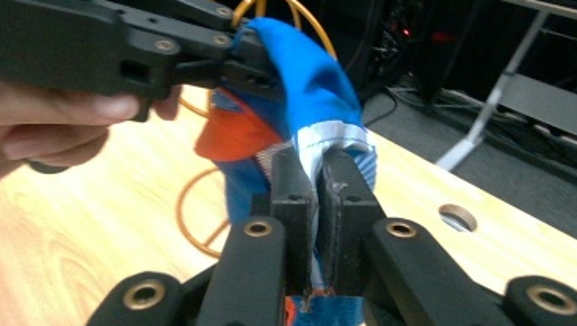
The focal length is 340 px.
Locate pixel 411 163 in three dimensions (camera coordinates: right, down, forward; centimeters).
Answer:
(19.2, 0.1, 54.0)

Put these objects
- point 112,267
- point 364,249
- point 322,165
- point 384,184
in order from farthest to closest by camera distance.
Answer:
point 384,184
point 112,267
point 322,165
point 364,249

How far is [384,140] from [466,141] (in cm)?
130.5

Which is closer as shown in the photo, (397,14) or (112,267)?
(112,267)

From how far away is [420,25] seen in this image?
1.903 metres

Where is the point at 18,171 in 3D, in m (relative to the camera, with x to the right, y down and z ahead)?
(-0.347, 0.011, 0.421)

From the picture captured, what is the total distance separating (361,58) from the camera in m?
1.574

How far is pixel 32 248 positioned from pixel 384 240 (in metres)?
0.405

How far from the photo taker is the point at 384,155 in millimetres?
548

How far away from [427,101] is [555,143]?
0.707 m

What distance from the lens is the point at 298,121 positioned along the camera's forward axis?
0.105 metres

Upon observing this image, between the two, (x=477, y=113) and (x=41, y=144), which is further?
(x=477, y=113)

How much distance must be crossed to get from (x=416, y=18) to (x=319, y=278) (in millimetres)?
2108

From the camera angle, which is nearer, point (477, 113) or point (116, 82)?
point (116, 82)

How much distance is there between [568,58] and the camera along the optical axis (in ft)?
5.011

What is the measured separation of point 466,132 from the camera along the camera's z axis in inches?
70.87

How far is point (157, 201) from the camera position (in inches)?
16.35

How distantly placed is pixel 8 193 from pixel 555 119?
1.825 metres

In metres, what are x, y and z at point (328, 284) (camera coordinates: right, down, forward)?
(0.009, 0.029, 0.082)

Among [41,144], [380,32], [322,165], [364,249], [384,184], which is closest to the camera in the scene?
[364,249]

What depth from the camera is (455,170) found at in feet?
5.101

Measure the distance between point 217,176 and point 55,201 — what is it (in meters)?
0.195

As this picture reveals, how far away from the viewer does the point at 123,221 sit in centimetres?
38.4
